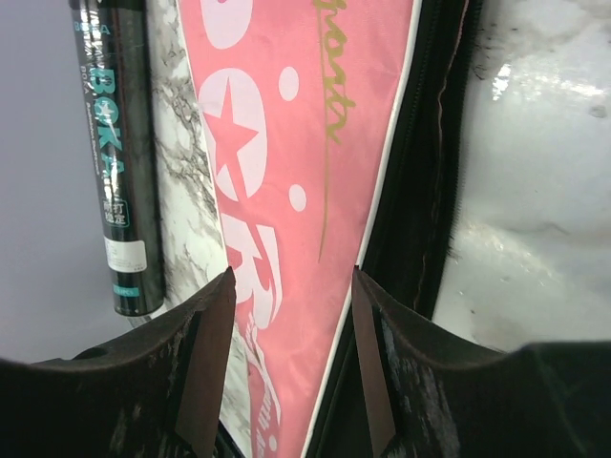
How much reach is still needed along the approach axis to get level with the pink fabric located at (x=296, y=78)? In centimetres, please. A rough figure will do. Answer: 11 centimetres.
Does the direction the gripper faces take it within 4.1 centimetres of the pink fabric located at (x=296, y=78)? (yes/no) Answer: Yes.
